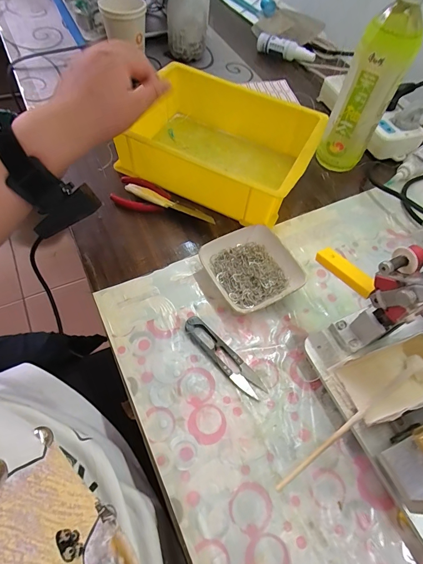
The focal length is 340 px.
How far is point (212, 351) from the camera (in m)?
0.328
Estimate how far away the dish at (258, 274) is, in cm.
38.1
